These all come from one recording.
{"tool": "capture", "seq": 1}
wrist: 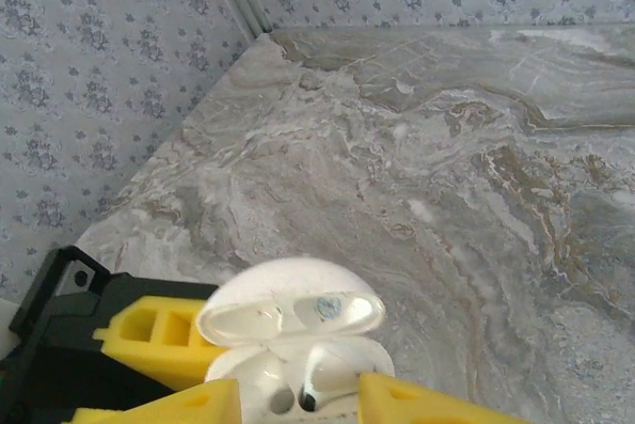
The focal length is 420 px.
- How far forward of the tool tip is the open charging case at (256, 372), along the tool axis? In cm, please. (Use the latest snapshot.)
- Approximately 1.1cm
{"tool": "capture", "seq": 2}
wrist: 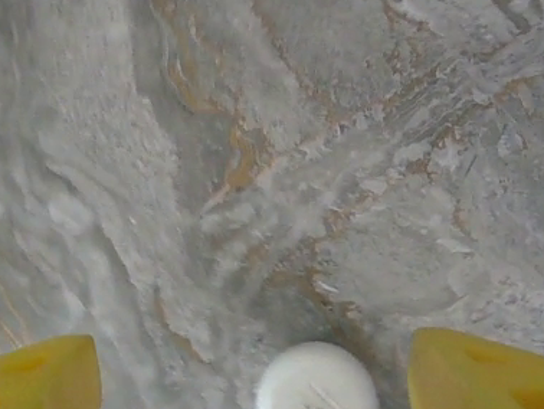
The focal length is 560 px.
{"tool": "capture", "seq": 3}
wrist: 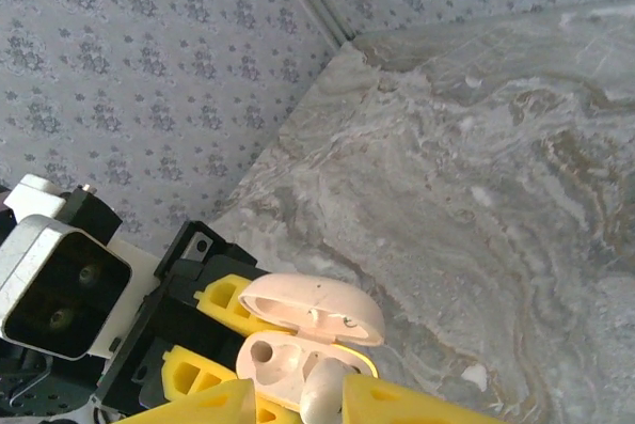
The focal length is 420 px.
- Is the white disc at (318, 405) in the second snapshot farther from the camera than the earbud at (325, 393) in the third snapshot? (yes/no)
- Yes
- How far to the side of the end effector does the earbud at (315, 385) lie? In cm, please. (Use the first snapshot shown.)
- Right 0.4cm
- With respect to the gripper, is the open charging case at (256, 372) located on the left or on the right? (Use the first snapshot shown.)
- Left
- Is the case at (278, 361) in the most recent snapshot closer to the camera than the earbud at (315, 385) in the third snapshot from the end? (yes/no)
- No
